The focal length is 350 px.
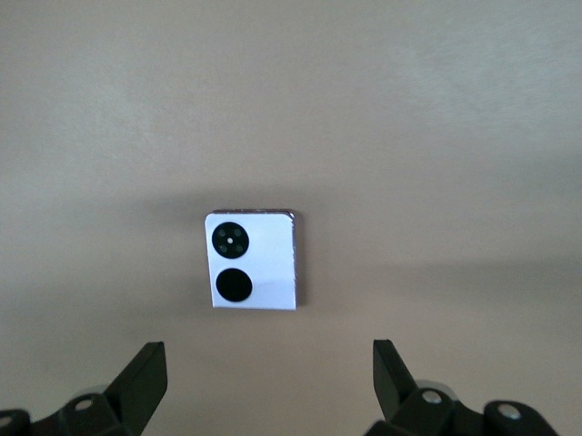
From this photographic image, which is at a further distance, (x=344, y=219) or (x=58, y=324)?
(x=58, y=324)

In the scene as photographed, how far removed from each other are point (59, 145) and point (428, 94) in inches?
12.37

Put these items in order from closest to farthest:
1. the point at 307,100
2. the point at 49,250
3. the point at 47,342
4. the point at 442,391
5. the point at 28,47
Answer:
the point at 442,391 → the point at 307,100 → the point at 28,47 → the point at 49,250 → the point at 47,342

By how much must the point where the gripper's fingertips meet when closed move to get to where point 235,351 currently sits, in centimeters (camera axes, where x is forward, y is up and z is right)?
(16.5, -6.4, -4.4)

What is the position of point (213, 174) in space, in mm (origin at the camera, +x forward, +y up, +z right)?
(296, 38, -67)

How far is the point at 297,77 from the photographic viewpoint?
27.0cm

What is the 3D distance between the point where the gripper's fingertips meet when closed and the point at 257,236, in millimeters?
126

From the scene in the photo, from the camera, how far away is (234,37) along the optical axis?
271 mm

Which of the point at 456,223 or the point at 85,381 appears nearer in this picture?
the point at 456,223

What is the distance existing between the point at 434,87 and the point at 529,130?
0.075 m

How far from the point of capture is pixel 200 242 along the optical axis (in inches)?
12.20

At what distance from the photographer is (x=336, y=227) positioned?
11.39 inches

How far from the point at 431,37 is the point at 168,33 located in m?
0.201

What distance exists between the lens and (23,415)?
99mm

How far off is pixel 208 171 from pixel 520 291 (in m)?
0.271

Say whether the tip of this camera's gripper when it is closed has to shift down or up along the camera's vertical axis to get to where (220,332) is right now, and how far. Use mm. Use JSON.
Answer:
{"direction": "down", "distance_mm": 46}

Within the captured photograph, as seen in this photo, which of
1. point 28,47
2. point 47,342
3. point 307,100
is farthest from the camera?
point 47,342

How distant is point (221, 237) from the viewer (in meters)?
0.280

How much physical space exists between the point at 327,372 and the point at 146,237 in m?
0.205

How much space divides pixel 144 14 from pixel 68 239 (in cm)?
21.1

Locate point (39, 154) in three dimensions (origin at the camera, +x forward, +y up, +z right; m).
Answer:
(0.316, 0.059, -0.230)

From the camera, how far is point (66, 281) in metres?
0.340

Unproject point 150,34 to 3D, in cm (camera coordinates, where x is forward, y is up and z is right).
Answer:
(28.0, 14.8, -11.5)

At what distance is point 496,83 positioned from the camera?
0.819ft

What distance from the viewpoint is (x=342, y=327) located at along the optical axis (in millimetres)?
307

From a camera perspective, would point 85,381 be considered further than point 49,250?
Yes

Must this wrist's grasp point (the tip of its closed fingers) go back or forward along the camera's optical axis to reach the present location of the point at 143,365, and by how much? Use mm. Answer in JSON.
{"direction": "back", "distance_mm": 36}
